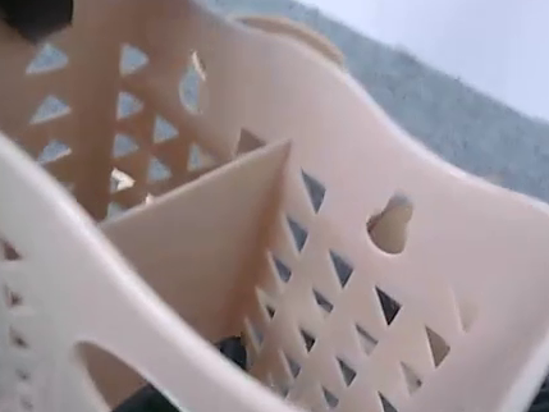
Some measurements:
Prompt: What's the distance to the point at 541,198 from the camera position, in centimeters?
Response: Approximately 35.9 cm.

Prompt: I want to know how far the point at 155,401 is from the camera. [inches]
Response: Somewhere near 4.0 in.

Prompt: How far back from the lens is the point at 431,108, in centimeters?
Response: I'd say 39.8 cm.

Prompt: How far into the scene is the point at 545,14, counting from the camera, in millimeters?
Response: Somewhere near 401 mm.

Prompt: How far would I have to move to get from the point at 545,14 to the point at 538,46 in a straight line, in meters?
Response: Looks like 0.024 m.

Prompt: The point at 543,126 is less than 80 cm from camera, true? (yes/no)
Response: Yes.

